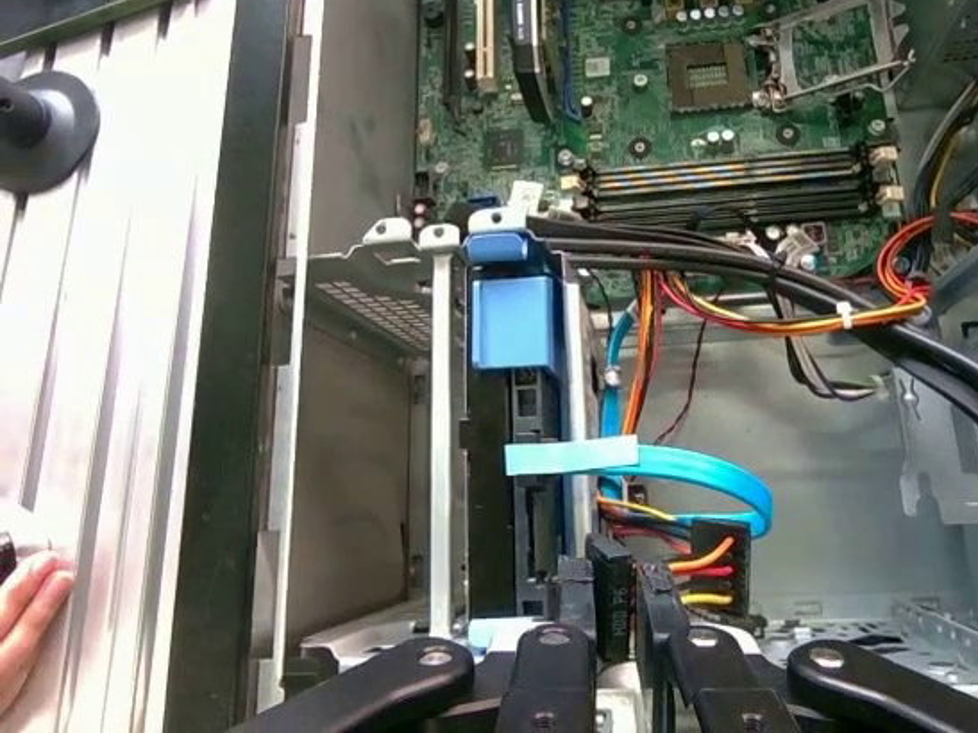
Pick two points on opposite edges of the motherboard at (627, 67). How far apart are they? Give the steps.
Real size ≈ 25.1 cm
Edges: (421, 57), (892, 81)
Size in pixels = sqrt((892 - 421)^2 + (81 - 57)^2) = 472 px
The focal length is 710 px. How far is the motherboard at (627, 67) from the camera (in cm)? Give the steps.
Distance = focal length * real size / size in pixels = 710 * 25.1 / 472 = 37.8 cm
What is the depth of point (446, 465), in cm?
19.9
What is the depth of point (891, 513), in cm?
32.2
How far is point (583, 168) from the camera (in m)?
0.350
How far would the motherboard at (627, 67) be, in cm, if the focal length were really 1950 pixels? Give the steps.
Distance = focal length * real size / size in pixels = 1950 * 25.1 / 472 = 103.7 cm
